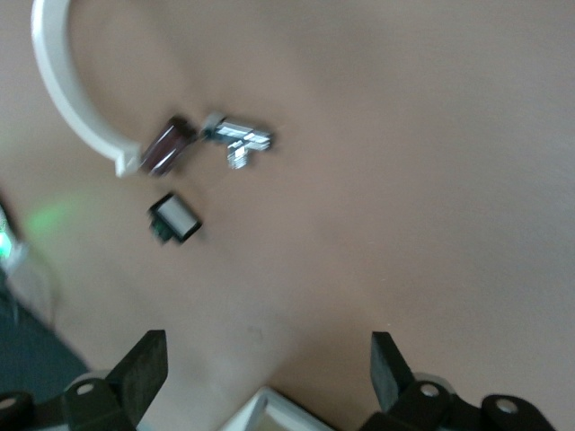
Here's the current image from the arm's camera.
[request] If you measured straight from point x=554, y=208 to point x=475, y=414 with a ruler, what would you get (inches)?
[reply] About 8.0 in.
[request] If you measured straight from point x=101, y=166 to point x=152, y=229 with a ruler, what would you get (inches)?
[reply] About 3.6 in.
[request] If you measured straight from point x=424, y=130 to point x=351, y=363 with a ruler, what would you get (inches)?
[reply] About 11.2 in.
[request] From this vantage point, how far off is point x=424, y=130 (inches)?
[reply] About 9.8 in.
